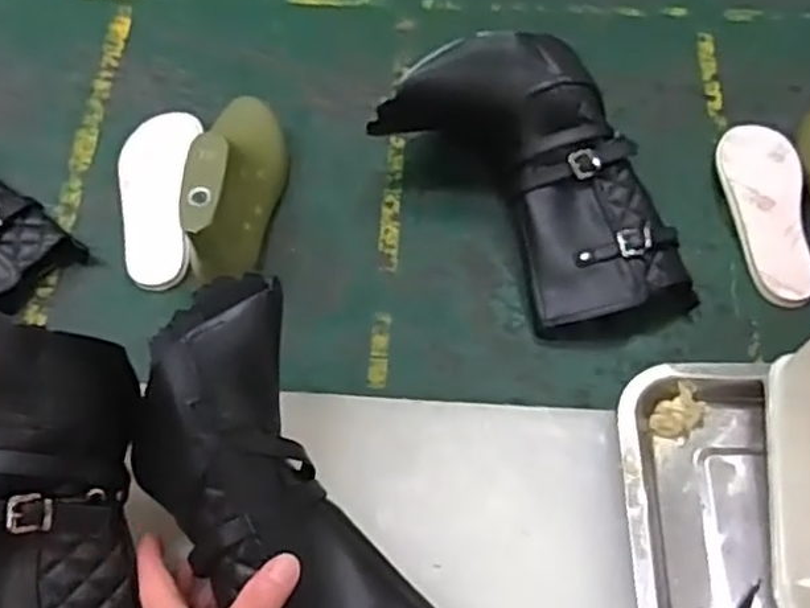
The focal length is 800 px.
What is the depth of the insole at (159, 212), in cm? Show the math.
Edges: (163, 113), (146, 290)
True size ≈ 14.3 cm
Apparent size = √((163 − 146)² + (290 − 113)²) = 178 px
Distance = focal length × true size ÷ apparent size = 800 × 14.3 ÷ 178 = 64.3 cm
